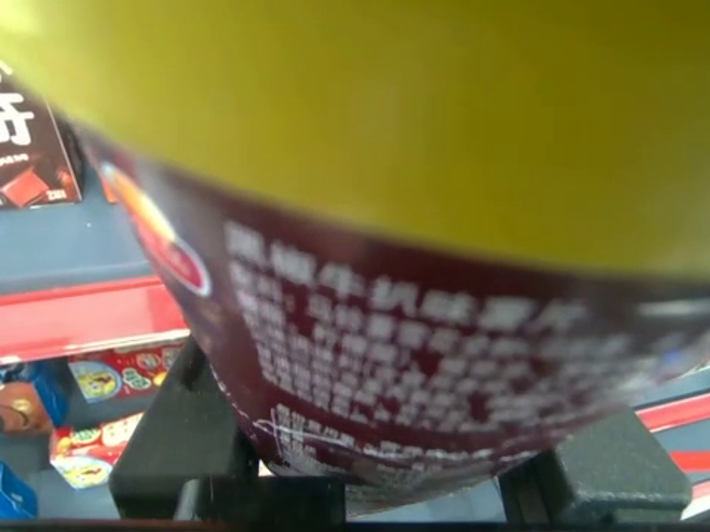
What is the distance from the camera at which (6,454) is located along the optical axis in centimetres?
55.8

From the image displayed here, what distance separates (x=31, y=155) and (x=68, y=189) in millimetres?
30

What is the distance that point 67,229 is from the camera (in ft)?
0.986

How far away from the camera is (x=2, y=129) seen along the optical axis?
0.270 metres

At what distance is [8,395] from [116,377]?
11.3 cm

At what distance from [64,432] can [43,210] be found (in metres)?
0.332

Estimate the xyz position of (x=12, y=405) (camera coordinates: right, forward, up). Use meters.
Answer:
(-0.387, 0.527, -0.158)

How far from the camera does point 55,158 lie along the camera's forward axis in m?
0.293

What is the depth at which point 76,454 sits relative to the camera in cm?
51.4

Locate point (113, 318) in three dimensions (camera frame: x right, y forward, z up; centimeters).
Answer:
(-14.5, 28.4, -3.1)

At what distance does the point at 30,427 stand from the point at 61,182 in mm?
407

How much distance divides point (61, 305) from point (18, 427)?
15.88 inches

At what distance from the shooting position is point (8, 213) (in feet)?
0.993

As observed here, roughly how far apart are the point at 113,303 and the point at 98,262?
28 millimetres

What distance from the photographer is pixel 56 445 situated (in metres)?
0.516

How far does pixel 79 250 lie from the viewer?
0.290 metres

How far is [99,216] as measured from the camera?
0.311 m

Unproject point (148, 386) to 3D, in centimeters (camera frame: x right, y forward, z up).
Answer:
(-26.8, 61.8, -15.6)
